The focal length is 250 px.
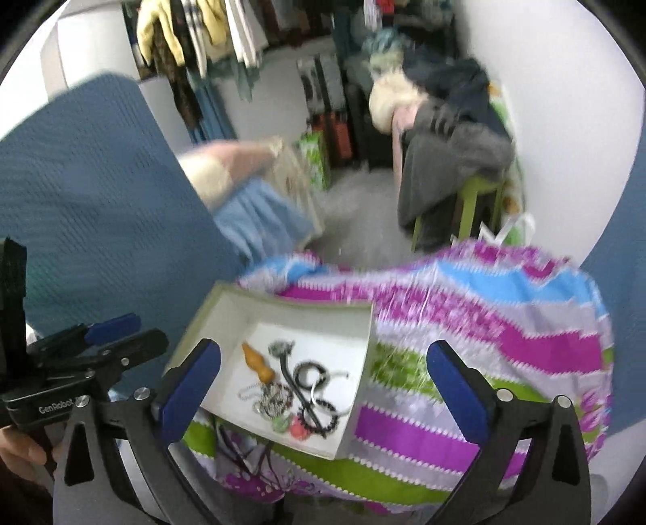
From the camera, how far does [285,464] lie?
0.255m

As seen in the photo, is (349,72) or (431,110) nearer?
(431,110)

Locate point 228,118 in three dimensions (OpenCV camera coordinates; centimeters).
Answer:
(-92.4, -152.0, 203.0)

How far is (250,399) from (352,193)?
1.341 m

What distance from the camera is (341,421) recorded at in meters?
0.285

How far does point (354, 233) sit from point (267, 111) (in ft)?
5.314

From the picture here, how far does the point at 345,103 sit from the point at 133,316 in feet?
5.210

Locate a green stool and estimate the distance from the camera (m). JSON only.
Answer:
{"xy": [472, 202], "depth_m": 0.630}

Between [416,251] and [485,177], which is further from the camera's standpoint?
[416,251]

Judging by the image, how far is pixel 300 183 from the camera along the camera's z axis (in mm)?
850

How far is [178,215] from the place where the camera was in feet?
1.150

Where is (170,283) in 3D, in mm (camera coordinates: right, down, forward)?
(-237, 21, 339)

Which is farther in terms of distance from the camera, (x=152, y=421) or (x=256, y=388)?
(x=256, y=388)

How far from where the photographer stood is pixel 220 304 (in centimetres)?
36.9

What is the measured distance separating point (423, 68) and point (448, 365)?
112.7 cm

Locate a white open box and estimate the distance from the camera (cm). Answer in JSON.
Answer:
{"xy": [226, 311], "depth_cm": 38.1}

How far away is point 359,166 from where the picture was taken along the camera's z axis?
1.614 metres

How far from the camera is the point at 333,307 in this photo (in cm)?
29.7

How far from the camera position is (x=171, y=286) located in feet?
1.120

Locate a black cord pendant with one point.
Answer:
[282,348]
